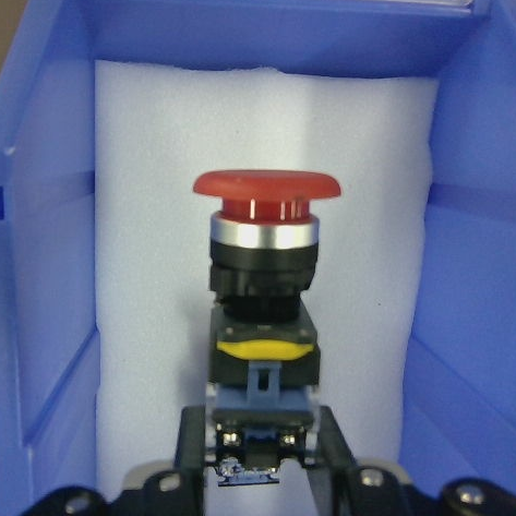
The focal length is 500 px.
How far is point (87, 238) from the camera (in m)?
0.257
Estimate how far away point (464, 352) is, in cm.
23.8
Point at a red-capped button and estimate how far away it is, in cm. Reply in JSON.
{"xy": [261, 196], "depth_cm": 12.6}
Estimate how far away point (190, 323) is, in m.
0.284
